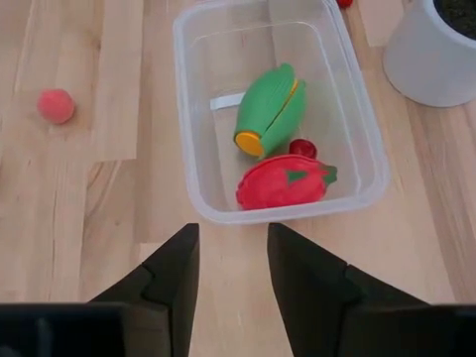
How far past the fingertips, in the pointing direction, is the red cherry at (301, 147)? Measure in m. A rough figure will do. ~0.16 m
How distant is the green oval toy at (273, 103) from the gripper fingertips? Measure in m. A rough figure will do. ~0.17 m
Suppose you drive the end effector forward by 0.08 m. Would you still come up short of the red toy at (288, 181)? yes
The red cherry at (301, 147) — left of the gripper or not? no
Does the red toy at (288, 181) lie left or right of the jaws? right
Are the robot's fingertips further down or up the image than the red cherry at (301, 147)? down
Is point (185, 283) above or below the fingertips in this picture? below
